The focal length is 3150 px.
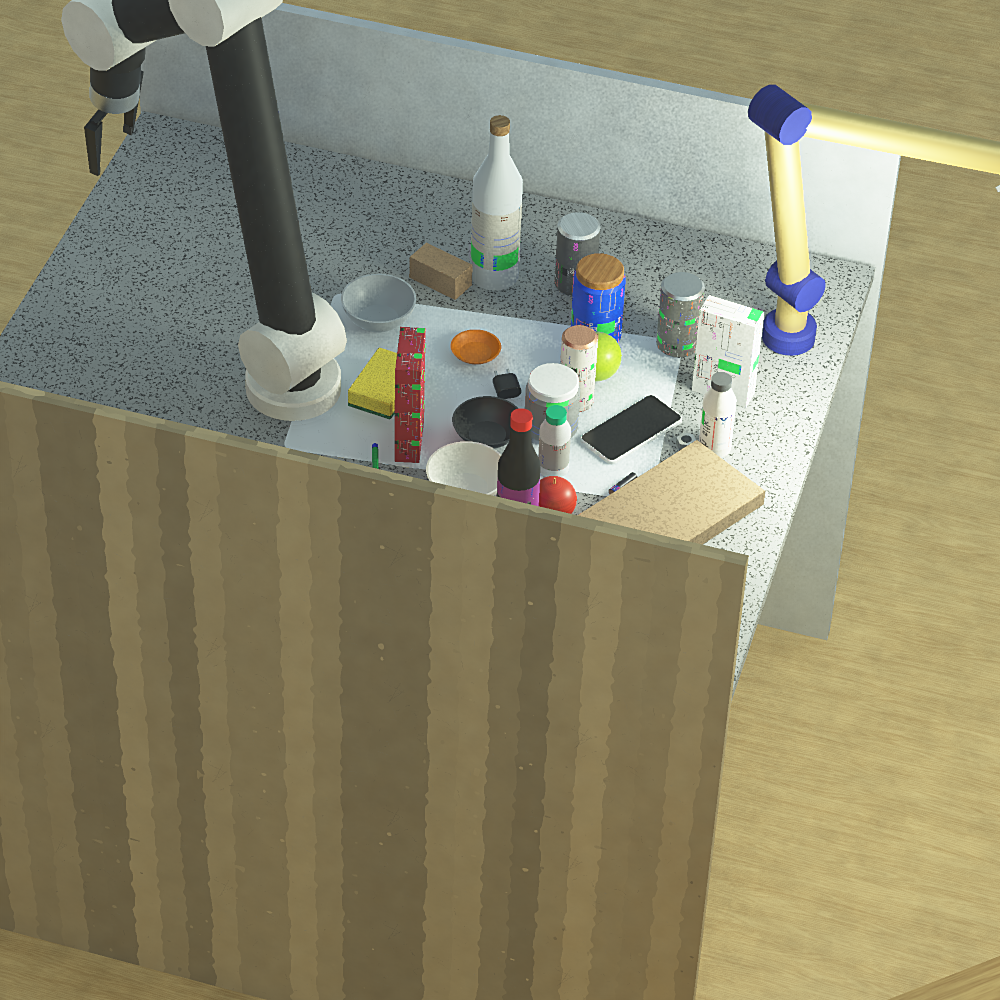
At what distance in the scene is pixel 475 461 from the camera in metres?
4.61

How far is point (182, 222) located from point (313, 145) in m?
0.29

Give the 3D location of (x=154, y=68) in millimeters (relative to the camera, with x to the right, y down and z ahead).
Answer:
(-565, -706, 5159)

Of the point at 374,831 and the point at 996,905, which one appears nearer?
the point at 374,831

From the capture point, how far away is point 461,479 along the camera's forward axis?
4.60 meters

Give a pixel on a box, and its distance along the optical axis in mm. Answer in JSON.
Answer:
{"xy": [440, 271], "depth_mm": 4869}

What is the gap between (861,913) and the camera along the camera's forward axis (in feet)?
16.95

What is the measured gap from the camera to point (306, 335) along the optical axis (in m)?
4.61

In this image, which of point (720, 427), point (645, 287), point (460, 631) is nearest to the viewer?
point (460, 631)

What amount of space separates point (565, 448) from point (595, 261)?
337 millimetres

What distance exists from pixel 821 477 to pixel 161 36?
1503 millimetres

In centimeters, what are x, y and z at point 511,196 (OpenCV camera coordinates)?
(1.7, -46.1, 478.4)

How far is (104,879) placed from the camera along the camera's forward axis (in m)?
4.92

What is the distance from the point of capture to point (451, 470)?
460.1cm

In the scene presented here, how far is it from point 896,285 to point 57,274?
80.13 inches

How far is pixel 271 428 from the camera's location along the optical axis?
15.320 ft

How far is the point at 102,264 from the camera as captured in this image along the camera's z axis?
4924 mm

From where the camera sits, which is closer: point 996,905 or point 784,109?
point 784,109
